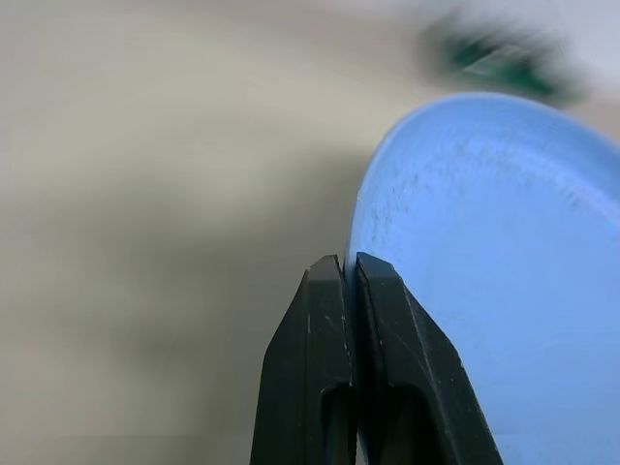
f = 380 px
So which is further, point x=526, y=407 or point x=463, y=192?
In terms of distance to the camera, between point x=526, y=407 and point x=463, y=192 the larger belongs to point x=463, y=192.

Distance between point x=539, y=181 and point x=526, y=407 please
A straight line from point x=539, y=181 to point x=526, y=407 would be 10.6 centimeters long.

What's the depth to point x=486, y=285?
The distance between the lens and point x=486, y=285 is 13.5 centimeters.

closest to cam between point x=539, y=181 and point x=279, y=364?
Of point x=539, y=181 and point x=279, y=364, nearest the camera position is point x=279, y=364.

How far is point x=418, y=233 from me, looking through this camera?
The camera is separated from point x=418, y=233 by 13.4 centimeters.

